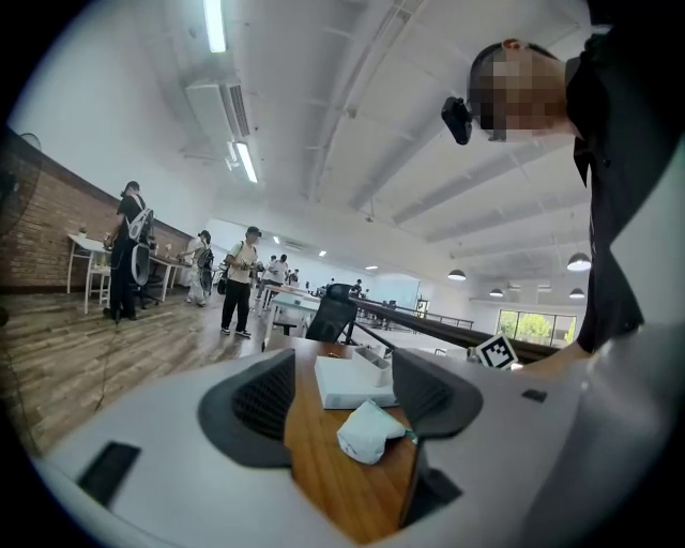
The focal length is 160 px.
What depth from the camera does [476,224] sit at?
3.382 m

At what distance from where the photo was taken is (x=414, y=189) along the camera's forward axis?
325.7 centimetres

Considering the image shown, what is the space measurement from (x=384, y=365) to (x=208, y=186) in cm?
475.6

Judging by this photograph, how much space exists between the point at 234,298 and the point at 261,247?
3053 mm

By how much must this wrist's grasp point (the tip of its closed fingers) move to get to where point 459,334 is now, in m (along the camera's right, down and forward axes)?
(0.488, 0.225, 0.458)

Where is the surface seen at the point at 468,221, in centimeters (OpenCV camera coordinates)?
(330.6, -127.3, 351.8)

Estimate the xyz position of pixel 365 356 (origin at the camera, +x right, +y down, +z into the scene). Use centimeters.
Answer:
(8.3, 32.5, 54.6)

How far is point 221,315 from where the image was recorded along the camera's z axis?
2590 mm

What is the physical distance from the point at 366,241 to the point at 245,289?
3.407 meters

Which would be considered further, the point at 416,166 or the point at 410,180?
the point at 410,180

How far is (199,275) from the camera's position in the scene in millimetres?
2644

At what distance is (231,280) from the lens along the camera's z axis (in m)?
2.090

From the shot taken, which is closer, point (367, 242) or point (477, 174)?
point (477, 174)

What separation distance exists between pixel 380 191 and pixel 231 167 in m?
3.096

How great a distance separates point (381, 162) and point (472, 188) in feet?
6.128

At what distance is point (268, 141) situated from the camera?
7.661ft

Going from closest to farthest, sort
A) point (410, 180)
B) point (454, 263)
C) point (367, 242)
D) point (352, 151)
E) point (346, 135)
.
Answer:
point (346, 135), point (352, 151), point (410, 180), point (367, 242), point (454, 263)

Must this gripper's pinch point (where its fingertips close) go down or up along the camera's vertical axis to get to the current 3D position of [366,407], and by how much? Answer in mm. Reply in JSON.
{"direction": "down", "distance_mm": 309}

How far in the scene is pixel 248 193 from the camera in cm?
366.9

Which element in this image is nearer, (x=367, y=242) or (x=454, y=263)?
(x=367, y=242)

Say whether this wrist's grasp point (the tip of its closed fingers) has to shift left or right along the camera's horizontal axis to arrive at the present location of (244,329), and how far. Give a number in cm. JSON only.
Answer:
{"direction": "left", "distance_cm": 157.8}

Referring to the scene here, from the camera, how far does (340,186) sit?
11.924ft

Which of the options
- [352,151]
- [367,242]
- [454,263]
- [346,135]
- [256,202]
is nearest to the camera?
[346,135]

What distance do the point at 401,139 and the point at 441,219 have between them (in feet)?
8.544

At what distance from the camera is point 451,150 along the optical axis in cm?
198.9

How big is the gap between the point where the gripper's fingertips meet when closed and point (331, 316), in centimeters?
137.1

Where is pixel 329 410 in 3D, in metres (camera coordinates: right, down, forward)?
(-0.038, 0.389, 0.356)
